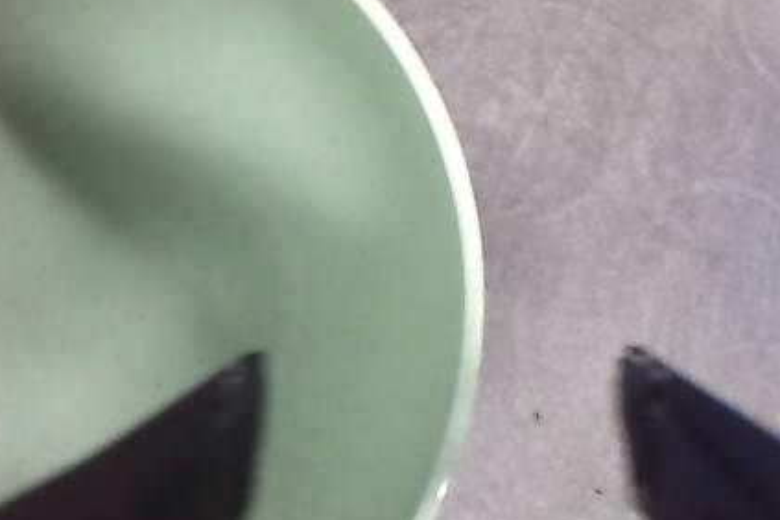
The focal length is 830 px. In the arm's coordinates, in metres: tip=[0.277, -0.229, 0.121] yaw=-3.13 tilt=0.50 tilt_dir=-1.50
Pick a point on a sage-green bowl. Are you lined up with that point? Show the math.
Sage-green bowl: pixel (153, 150)
Going straight down, the gripper lands at: (448, 369)
Error right in the image ≈ -0.082 m
Error up in the image ≈ 0.056 m
Image right, in the arm's axes = (cos(yaw), sin(yaw)) = (cos(-3.13), sin(-3.13)) = (-1.000, -0.012)
Image up, in the arm's axes = (-sin(yaw), cos(yaw)) = (0.012, -1.000)
Move = error right × image right + error up × image up = -0.082 × (-1.000, -0.012) + 0.056 × (0.012, -1.000) = (0.083, -0.055) m
Target = tip + move = (0.277, -0.229) + (0.083, -0.055) = (0.360, -0.284) m
Length of the move = √(0.083² + (-0.055)²) = 0.100 m
Lined up (within 0.02 m)? 0.100 ≥ 0.02, so no
